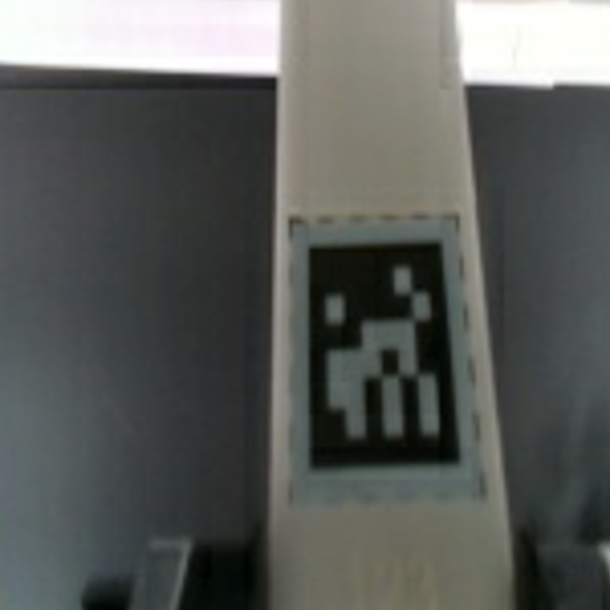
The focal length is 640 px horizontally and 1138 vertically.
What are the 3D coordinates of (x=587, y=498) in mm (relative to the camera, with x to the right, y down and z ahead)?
(181, 70, 406)

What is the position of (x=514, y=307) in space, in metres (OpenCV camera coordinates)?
(0.108, 0.001, 0.326)

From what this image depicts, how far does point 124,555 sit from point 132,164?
217 millimetres

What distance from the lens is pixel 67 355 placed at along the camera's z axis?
14.12 inches

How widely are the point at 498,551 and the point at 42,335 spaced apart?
320mm

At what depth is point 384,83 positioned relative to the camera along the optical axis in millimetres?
92

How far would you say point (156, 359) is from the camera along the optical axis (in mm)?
358

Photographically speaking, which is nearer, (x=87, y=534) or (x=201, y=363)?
(x=201, y=363)

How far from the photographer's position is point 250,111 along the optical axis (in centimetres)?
27.6

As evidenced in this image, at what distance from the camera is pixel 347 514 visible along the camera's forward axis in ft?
0.250

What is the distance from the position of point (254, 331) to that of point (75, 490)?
0.152m

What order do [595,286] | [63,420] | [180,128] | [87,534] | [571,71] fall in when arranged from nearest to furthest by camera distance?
[571,71], [180,128], [595,286], [63,420], [87,534]

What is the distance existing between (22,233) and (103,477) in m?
0.125

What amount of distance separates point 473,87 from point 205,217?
0.129m

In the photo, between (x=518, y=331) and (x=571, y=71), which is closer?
(x=571, y=71)

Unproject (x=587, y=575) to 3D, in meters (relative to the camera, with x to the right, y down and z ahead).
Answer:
(0.033, 0.018, 0.074)

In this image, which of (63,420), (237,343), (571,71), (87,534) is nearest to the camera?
(571,71)

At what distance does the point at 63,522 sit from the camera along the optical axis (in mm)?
440

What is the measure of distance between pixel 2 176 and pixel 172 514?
0.584ft

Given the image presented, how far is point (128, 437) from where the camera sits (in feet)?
1.286

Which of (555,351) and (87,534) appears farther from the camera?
(87,534)

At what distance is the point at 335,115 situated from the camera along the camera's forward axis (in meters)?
0.091

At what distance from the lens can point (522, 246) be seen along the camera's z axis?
12.02 inches
